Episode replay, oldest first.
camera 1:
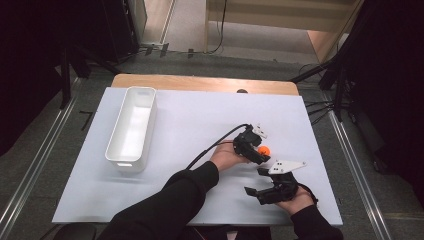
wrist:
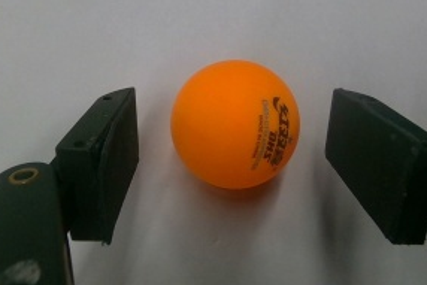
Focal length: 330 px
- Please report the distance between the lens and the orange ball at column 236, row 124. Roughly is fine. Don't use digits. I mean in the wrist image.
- three inches
